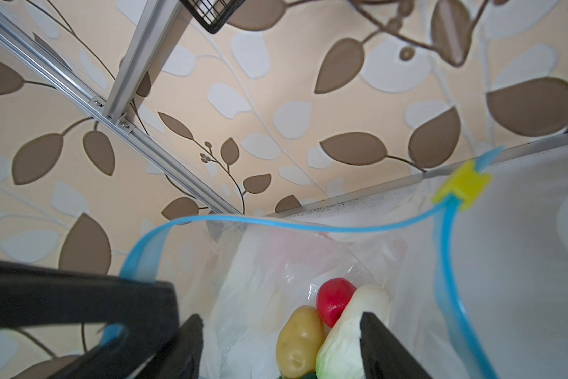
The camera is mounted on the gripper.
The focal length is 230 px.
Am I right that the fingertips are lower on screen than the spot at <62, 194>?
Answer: yep
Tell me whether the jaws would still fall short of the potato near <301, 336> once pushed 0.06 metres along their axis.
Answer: yep
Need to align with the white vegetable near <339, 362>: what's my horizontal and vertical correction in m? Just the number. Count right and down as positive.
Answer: (+0.062, +0.164)
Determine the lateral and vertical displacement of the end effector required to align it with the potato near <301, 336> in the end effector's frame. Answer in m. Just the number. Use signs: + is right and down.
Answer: (+0.028, +0.195)
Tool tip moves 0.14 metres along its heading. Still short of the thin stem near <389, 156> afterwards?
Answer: yep
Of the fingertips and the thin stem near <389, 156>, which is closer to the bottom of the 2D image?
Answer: the fingertips
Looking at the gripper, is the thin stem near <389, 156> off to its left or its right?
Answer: right
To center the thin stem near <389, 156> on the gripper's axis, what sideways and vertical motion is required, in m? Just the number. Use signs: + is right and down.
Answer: (+0.193, +0.033)
